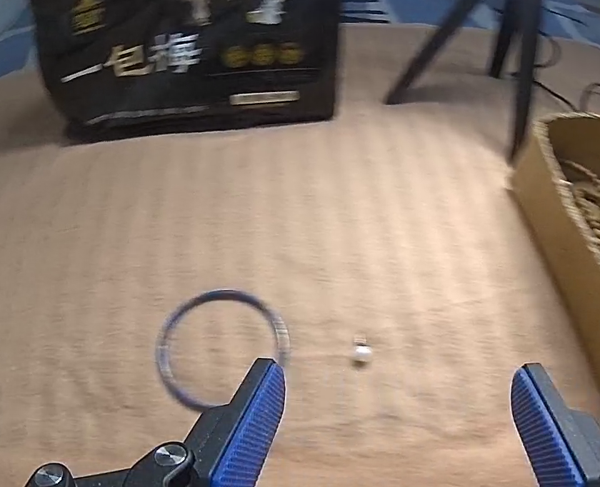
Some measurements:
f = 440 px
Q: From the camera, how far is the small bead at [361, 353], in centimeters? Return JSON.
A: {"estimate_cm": 23}
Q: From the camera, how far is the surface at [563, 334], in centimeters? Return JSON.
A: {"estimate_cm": 23}
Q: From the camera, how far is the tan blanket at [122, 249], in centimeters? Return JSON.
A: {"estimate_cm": 27}
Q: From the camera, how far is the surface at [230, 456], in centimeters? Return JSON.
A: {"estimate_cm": 8}
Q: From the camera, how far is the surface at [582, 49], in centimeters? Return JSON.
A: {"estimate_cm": 44}
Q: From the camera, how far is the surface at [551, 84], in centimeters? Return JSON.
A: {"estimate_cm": 38}
